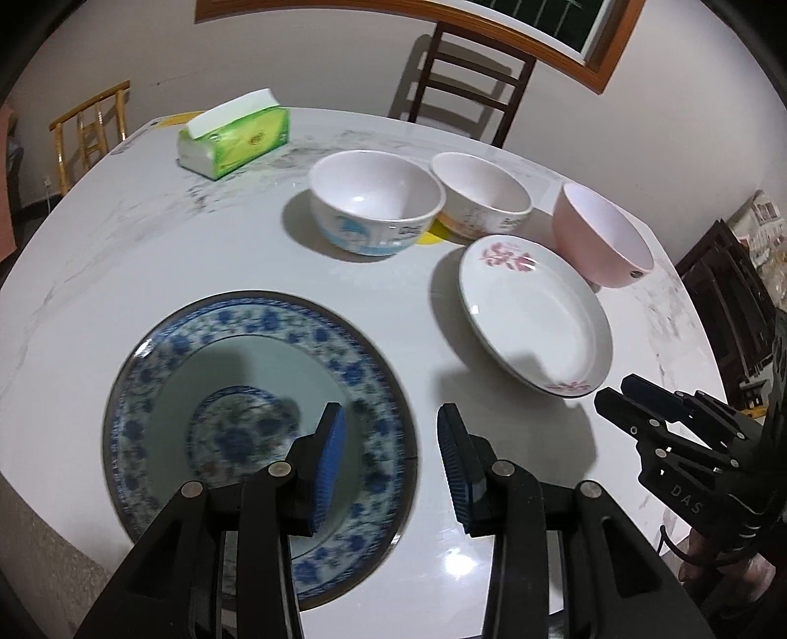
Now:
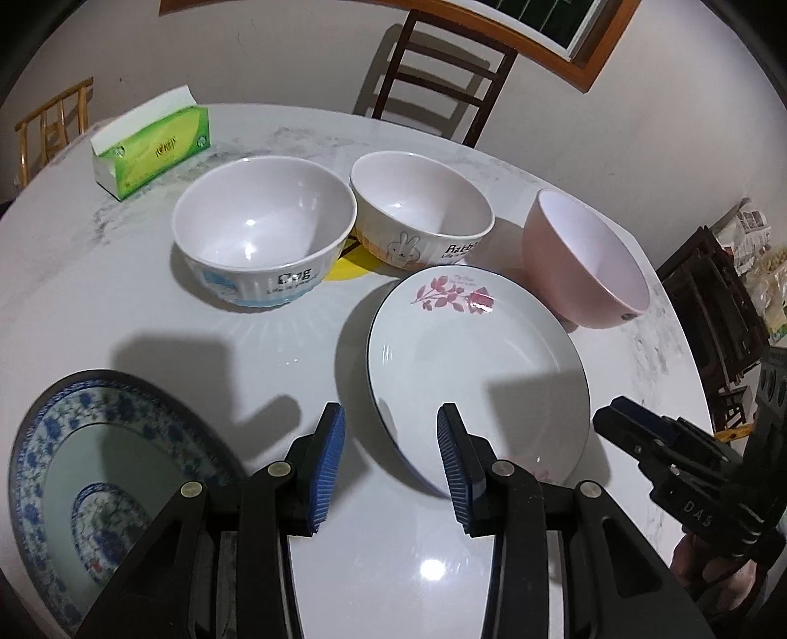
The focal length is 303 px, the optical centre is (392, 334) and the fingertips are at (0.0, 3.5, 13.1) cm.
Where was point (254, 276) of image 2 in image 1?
[385, 225]
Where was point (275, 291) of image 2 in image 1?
[394, 240]
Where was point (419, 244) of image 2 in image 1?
[484, 216]
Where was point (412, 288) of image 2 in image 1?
[479, 249]
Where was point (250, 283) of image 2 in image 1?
[380, 231]
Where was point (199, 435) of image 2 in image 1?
[348, 332]
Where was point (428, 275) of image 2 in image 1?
[489, 241]
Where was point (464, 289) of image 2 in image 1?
[513, 253]
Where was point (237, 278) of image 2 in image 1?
[372, 226]
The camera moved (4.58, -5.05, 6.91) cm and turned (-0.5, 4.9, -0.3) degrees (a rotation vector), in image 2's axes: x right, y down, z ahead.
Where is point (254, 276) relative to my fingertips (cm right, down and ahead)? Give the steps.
Match in image 1: (385, 225)
Lens distortion: too large to triangulate
Depth ≈ 13.4 cm
Right of the camera ≈ -6.7 cm
Down from the camera ≈ -2.8 cm
From the fingertips = (right, down, depth) − fingertips = (-6.7, -2.8, 13.4) − (0.0, 3.5, 13.1) = (-6.7, -6.3, 0.3) cm
Between the fingers? no
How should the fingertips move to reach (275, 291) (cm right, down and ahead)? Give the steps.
Match in image 1: (394, 240)
Lens distortion: too large to triangulate
Depth ≈ 15.2 cm
Right of the camera ≈ -6.2 cm
Down from the camera ≈ -2.3 cm
From the fingertips = (right, down, depth) − fingertips = (-6.2, -2.3, 15.2) − (0.0, 3.5, 13.1) = (-6.2, -5.8, 2.1) cm
Between the fingers? no
